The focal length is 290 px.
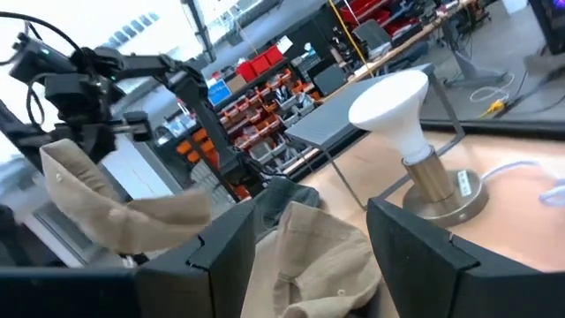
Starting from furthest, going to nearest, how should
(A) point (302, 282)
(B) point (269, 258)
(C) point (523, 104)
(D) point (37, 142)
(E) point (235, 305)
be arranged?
(C) point (523, 104)
(D) point (37, 142)
(B) point (269, 258)
(A) point (302, 282)
(E) point (235, 305)

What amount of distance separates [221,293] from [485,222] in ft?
1.092

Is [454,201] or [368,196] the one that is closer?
[454,201]

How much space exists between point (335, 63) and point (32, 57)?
7.547ft

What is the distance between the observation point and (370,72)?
2388 millimetres

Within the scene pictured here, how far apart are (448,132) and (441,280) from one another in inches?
20.55

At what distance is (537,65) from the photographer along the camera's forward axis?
2.111m

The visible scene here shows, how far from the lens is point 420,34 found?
7.979 feet

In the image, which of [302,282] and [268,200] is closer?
[302,282]

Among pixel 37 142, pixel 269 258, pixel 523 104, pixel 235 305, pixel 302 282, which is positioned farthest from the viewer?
pixel 523 104

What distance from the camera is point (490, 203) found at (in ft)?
1.048

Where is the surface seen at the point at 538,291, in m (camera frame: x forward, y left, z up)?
(0.042, -0.038, -0.019)

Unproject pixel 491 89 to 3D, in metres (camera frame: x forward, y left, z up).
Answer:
(2.528, -1.870, 0.641)

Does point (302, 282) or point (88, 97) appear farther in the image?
point (88, 97)

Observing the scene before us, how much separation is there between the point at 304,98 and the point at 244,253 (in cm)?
244.8

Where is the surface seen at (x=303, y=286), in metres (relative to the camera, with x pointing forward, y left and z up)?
(0.324, -0.022, -0.144)

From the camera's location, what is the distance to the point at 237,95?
2.468 metres

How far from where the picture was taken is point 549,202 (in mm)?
263

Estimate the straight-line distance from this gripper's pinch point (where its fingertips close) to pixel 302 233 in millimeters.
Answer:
267

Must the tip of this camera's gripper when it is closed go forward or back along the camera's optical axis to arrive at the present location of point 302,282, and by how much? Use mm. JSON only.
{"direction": "forward", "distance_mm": 221}

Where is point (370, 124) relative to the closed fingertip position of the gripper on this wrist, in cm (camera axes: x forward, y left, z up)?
(19.5, -8.2, 5.8)

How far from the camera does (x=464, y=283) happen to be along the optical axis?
5.6 cm

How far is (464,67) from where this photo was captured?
2.867 metres

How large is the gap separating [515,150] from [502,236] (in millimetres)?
153

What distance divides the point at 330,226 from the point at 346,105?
251mm

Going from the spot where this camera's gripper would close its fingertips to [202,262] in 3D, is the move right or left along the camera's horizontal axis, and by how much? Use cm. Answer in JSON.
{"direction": "left", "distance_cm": 2.7}

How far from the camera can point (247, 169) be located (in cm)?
76.5
